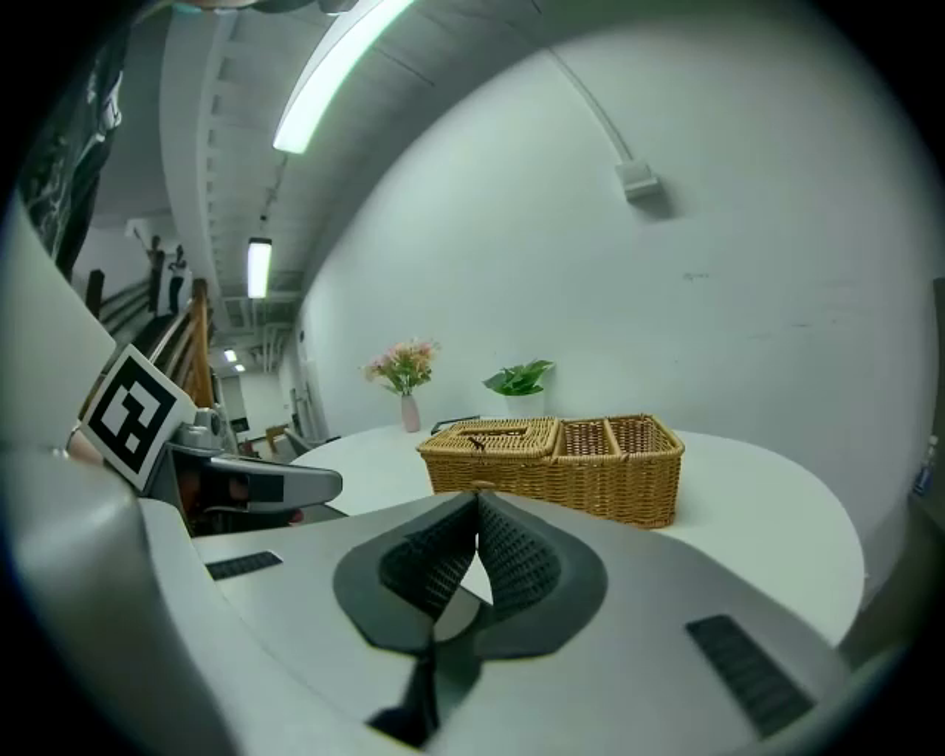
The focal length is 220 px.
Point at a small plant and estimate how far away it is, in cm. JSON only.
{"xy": [405, 363], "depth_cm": 71.8}
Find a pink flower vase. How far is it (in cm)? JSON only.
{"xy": [408, 405], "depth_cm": 77.5}
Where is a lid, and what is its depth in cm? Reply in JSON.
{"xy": [529, 439], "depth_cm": 27.2}
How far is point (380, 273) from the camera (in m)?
1.178
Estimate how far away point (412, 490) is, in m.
0.386
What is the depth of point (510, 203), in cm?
62.6
